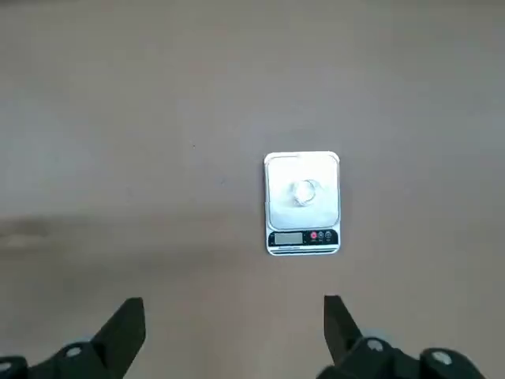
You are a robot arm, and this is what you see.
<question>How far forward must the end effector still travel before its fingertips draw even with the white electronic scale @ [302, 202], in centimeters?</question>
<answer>43.4 cm.</answer>
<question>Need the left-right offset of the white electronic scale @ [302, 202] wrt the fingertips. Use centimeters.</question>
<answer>Right 10.1 cm.</answer>
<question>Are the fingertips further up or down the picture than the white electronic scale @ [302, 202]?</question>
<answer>Down.</answer>
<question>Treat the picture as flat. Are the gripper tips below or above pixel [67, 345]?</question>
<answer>Above.</answer>
